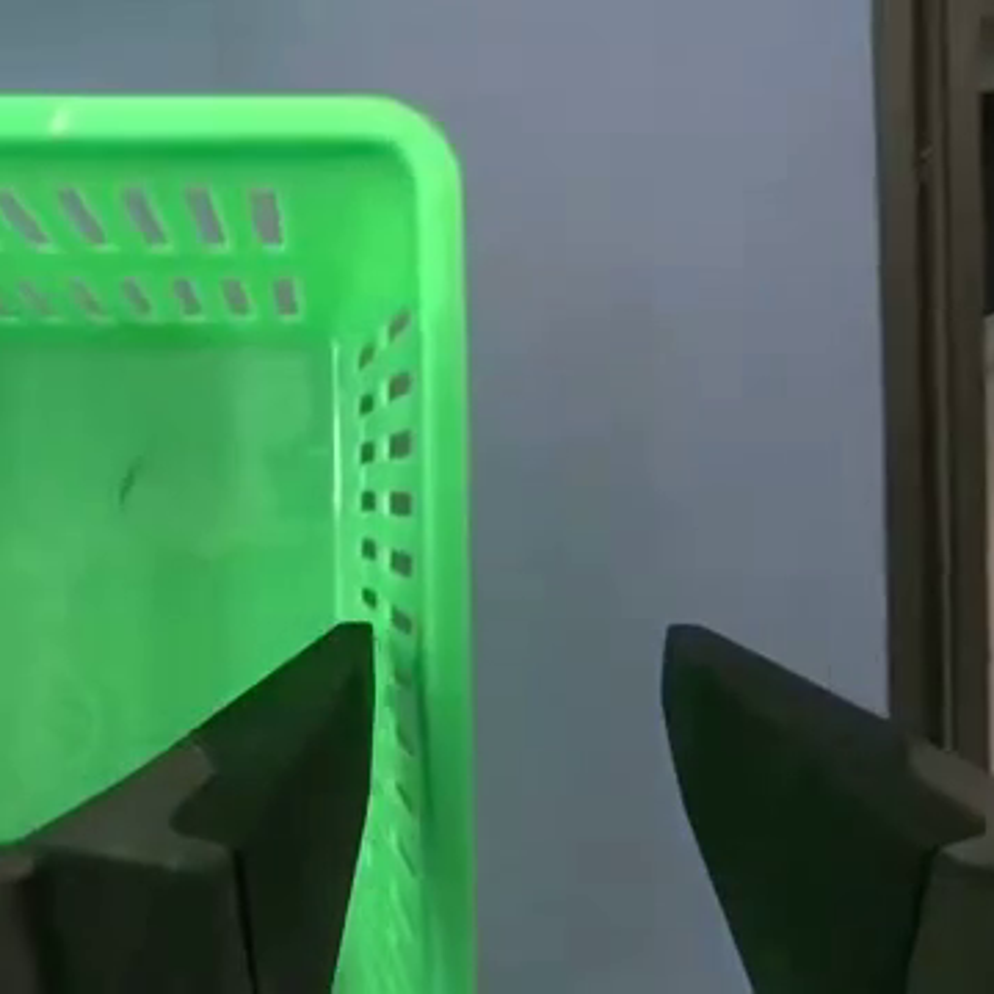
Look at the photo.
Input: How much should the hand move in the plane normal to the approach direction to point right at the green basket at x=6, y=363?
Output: left by 83 mm, up by 27 mm
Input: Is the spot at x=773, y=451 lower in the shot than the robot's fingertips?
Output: nope
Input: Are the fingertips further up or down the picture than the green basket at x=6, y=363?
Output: down
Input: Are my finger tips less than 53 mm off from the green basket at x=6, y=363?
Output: nope
